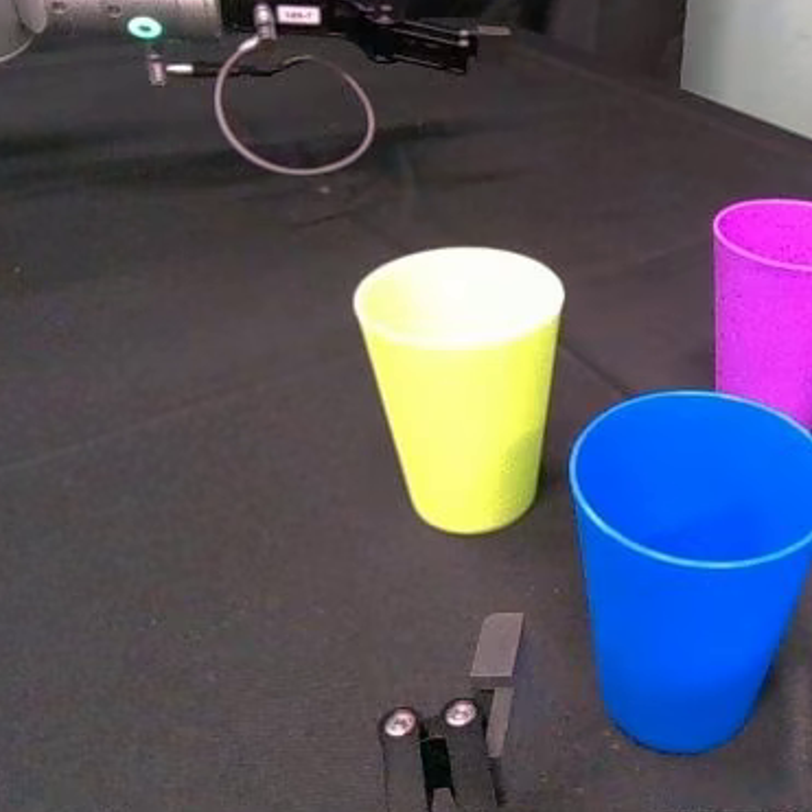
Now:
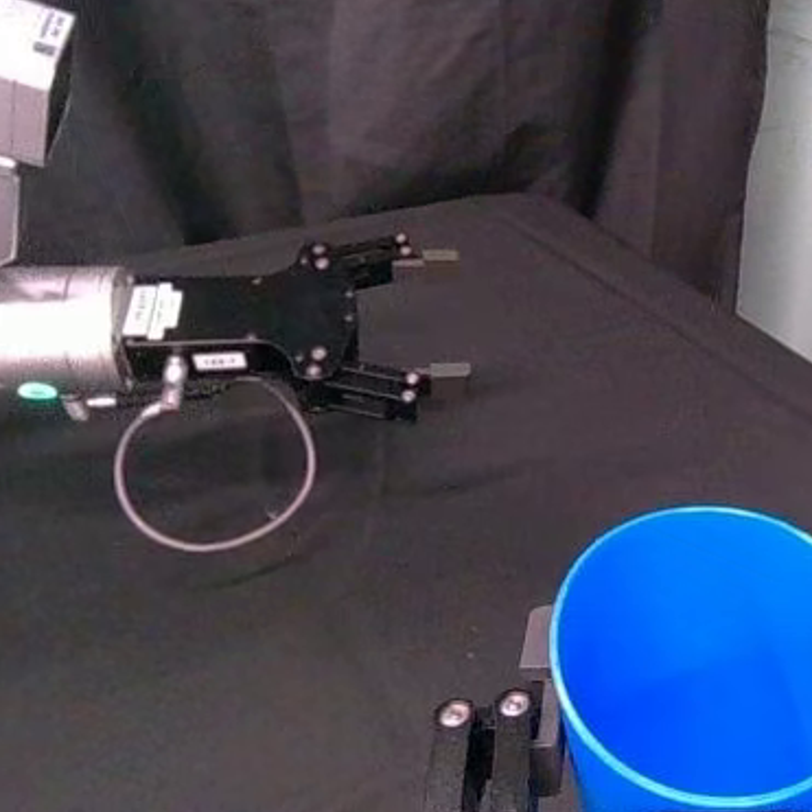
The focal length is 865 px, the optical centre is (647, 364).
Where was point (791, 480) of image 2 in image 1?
[753, 176]
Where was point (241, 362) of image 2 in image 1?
[316, 17]
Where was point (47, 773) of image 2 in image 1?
[191, 314]
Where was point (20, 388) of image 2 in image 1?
[131, 22]
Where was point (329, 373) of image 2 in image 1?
[396, 21]
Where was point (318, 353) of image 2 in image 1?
[386, 7]
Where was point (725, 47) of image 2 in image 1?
out of view
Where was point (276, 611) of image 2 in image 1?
[347, 239]
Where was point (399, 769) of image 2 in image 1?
hidden
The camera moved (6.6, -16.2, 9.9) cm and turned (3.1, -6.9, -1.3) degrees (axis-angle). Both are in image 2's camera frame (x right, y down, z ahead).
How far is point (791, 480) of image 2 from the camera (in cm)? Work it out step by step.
Match in image 1: (753, 176)
Lens distortion: small
Without the rotation = (753, 176) rotated by (-3.1, 6.9, 1.3) degrees = (863, 225)
Parallax in y = 225 - 480 = -255 px
Pixels from centre = 225 - 364 = -139 px
Depth = (focal length * move down - pixels from centre * move ahead) / parallax = (865 * (-16.2) - (-139) * 9.9) / (-255) = (-14013 - (-1376.1)) / (-255) = -12636.9 / (-255) = 49.6 cm
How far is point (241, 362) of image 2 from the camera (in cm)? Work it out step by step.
Match in image 1: (316, 17)
Lens distortion: small
Without the rotation = (316, 17) rotated by (-3.1, 6.9, 1.3) degrees = (443, 76)
Parallax in y = 76 - 362 = -286 px
Pixels from centre = 76 - 364 = -288 px
Depth = (focal length * move down - pixels from centre * move ahead) / parallax = (865 * (-16.2) - (-288) * 9.9) / (-286) = (-14013 - (-2851.2)) / (-286) = -11161.8 / (-286) = 39.0 cm
